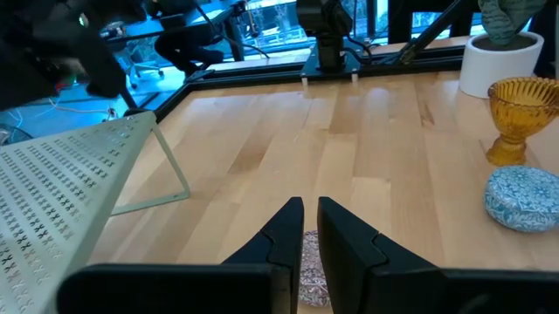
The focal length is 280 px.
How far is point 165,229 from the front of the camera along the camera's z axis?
374 mm

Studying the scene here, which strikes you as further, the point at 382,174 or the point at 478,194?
the point at 382,174

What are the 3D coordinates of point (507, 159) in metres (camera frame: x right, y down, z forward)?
(0.272, -0.001, 0.339)

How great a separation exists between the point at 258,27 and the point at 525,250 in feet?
10.76

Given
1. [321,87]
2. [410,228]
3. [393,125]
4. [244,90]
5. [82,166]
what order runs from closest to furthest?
[82,166], [410,228], [393,125], [321,87], [244,90]

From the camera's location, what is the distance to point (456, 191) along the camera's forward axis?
12.96 inches

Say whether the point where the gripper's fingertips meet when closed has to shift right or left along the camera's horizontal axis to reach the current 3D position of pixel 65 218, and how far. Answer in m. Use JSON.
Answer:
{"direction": "left", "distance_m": 0.176}

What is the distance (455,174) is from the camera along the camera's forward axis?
35.0 centimetres

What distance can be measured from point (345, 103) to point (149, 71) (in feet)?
12.53

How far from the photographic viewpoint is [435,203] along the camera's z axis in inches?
12.68

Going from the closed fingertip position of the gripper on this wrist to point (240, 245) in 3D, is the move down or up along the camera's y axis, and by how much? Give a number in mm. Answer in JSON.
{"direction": "down", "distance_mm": 82}

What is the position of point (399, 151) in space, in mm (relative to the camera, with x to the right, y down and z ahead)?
(168, -12, 404)

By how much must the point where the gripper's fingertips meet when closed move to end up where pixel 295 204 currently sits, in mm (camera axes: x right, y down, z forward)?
(-5, -4, -11)

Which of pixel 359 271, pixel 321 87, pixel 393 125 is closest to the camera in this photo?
pixel 359 271

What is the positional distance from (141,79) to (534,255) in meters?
4.09

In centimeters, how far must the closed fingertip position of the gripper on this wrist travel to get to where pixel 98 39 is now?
21.0

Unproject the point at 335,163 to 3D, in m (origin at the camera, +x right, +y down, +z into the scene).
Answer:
(0.078, 0.005, 0.410)

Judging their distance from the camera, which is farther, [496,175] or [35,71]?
[496,175]

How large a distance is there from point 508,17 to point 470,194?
0.28 metres

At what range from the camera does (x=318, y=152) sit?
0.44m

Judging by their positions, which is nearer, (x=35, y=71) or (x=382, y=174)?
(x=35, y=71)

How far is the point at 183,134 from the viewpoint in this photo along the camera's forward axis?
1.867 ft

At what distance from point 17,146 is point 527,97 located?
1.962 ft

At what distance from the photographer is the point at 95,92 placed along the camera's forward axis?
0.757 ft

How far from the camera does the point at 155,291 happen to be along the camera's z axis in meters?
0.04

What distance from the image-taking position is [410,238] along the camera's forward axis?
0.29m

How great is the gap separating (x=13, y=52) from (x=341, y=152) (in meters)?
0.37
